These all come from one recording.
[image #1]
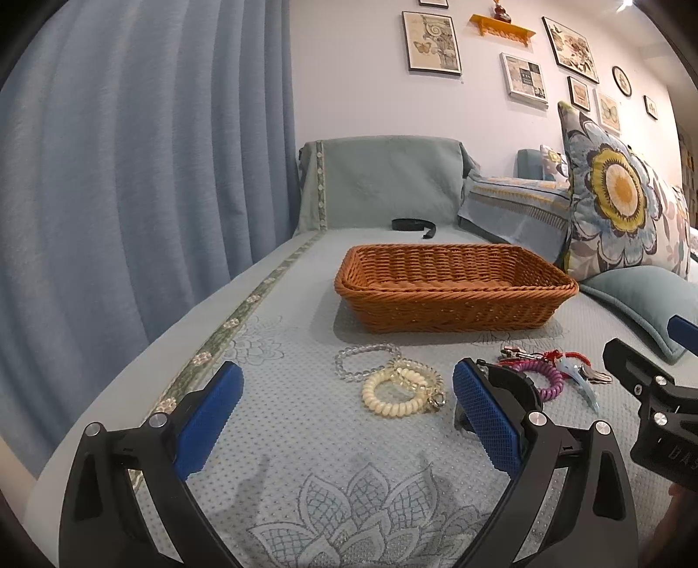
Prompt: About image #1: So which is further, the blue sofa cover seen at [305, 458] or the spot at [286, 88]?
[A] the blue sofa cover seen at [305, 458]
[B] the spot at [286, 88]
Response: B

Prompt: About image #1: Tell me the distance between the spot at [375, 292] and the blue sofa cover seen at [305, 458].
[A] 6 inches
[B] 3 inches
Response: A

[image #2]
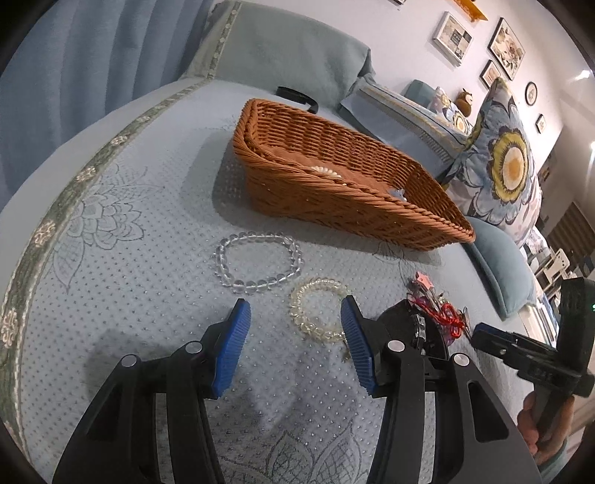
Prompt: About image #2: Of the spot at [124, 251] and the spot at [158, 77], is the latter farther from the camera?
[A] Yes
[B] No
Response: A

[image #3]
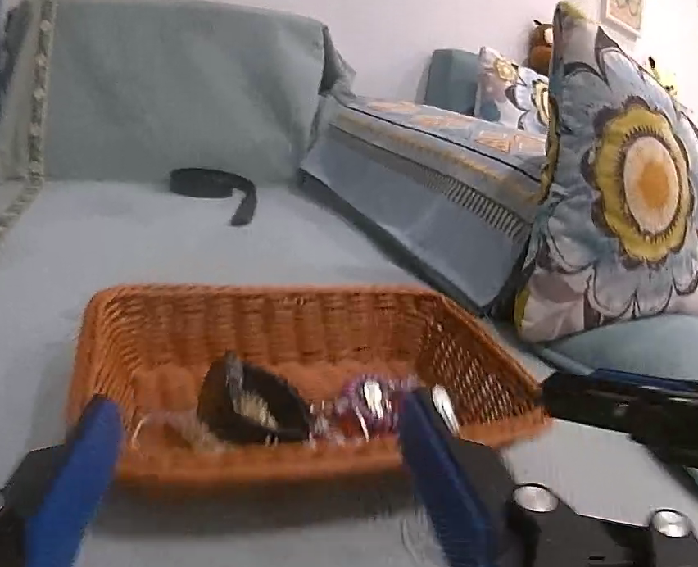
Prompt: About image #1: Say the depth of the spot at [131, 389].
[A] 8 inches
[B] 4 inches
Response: A

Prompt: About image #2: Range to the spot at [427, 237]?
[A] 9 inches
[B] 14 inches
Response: A

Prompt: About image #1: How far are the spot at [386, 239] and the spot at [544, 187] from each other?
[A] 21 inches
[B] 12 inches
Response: A

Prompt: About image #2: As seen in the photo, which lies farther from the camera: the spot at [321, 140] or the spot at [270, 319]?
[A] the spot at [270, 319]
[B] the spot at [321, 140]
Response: B

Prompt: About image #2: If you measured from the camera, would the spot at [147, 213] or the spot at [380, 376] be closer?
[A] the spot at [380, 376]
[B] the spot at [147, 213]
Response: A

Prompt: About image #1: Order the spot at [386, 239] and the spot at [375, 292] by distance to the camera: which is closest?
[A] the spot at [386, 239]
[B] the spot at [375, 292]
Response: B

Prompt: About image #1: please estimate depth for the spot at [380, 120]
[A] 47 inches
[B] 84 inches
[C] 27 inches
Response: A

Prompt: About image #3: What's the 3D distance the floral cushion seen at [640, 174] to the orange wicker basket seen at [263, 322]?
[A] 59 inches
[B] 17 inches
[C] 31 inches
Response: B

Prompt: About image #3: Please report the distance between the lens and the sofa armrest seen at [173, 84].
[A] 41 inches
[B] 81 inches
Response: A

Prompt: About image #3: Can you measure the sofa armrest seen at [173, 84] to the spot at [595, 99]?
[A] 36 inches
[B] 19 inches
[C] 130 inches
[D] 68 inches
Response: A

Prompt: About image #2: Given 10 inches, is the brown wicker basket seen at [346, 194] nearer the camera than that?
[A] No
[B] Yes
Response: B

